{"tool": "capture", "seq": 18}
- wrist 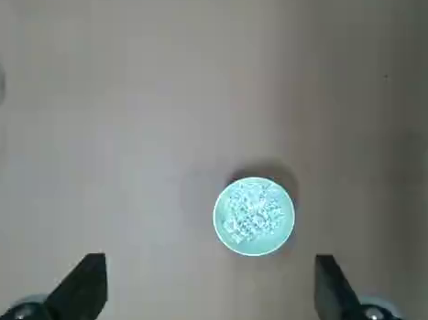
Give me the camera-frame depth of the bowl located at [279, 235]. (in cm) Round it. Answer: 61
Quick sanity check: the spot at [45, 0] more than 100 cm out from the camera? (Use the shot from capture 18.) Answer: no
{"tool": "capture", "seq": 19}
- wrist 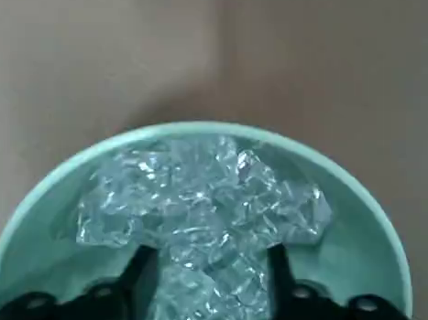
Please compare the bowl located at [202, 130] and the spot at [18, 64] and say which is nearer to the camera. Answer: bowl located at [202, 130]
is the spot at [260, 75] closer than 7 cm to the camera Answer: no
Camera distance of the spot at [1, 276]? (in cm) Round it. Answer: 11
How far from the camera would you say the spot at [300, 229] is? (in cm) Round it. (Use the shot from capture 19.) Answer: 14
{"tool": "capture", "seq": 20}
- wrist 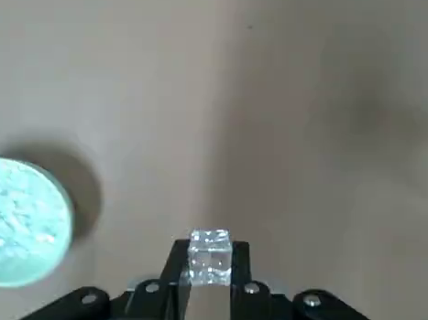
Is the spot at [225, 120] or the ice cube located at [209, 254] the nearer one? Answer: ice cube located at [209, 254]
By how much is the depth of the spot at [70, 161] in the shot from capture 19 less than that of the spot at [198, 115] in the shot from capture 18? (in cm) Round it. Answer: 52
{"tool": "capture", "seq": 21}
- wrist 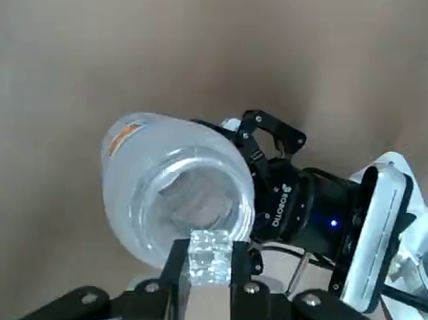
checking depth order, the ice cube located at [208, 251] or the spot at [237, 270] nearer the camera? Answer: spot at [237, 270]
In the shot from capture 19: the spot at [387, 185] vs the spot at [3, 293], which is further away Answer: spot at [387, 185]
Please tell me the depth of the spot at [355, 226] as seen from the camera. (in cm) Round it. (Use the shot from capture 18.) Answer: 64
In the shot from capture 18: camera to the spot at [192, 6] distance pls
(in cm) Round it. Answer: 60
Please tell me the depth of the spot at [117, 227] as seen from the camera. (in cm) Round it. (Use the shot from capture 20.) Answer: 43
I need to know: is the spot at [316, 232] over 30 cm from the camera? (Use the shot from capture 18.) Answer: yes
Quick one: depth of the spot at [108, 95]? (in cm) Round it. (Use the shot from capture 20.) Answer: 41
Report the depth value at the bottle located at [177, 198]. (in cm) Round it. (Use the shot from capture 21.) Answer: 19
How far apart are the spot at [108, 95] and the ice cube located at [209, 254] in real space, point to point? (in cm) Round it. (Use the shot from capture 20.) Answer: 32
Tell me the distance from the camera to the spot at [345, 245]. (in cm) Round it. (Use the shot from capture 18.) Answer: 65
